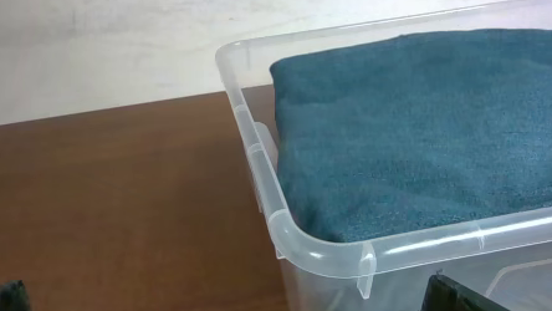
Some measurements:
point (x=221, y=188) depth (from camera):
0.413 m
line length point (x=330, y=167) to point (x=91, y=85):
0.472 m
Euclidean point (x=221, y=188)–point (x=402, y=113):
0.203 m
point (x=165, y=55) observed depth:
0.579 m
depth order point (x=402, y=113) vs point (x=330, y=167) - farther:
point (x=402, y=113)
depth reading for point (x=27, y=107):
0.571 m
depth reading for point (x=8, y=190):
0.426 m
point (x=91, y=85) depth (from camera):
0.576 m
